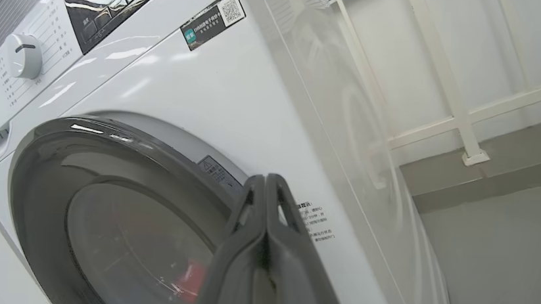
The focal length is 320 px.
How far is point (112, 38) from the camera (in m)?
0.321
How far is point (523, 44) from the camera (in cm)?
95.4
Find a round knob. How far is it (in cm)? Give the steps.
Pixel: (25, 54)
Endpoints: (23, 34), (23, 78)
Apparent size = 78 - 34 = 44 px
Actual size ~ 5.1 cm
Distance from the camera = focal length * actual size / apparent size = 320 * 5.1 / 44 = 37.1 cm
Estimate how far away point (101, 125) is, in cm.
30.4
